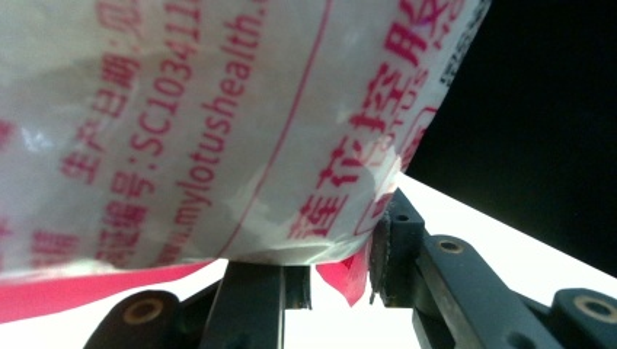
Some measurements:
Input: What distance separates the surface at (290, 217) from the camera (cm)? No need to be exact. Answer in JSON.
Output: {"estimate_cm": 6}
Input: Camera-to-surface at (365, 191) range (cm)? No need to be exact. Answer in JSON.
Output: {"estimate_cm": 6}
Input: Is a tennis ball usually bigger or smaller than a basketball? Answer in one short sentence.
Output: A tennis ball is much smaller than a basketball.
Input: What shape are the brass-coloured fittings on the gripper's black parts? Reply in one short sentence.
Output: They are round, like small rings.
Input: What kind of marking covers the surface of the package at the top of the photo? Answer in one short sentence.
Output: It is printed with lines of Chinese characters and Latin letters and numbers.
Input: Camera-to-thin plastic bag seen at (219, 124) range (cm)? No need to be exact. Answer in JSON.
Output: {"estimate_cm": 5}
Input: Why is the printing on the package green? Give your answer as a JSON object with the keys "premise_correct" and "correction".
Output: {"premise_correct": false, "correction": "The printing on the package is red or pinkish red, not green."}
